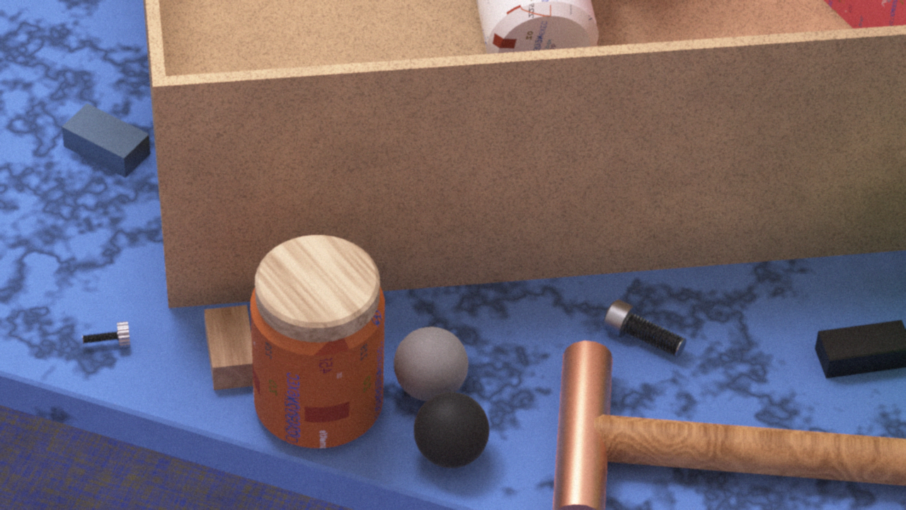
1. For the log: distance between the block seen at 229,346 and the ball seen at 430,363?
About 11 centimetres.
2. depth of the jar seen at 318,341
About 139 centimetres.
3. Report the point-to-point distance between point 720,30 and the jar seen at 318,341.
About 41 centimetres.
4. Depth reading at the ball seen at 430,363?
About 146 centimetres.
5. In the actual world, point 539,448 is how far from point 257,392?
About 15 centimetres.
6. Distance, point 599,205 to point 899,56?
About 18 centimetres.
